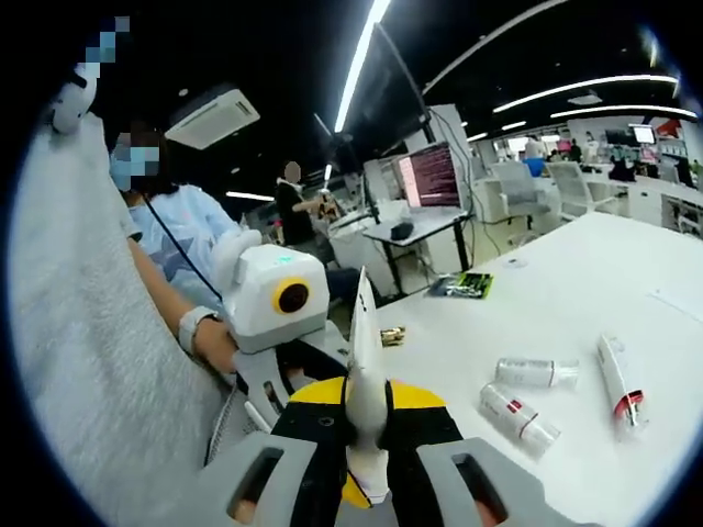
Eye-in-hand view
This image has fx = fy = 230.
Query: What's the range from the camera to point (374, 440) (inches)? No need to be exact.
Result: About 3 in
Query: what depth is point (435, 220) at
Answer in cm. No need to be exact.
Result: About 69 cm
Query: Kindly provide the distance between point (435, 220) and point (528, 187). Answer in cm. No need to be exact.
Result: About 225 cm
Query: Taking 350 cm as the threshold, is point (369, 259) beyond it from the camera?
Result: No
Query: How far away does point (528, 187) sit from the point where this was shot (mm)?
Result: About 2021 mm
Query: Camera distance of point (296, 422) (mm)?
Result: About 64 mm
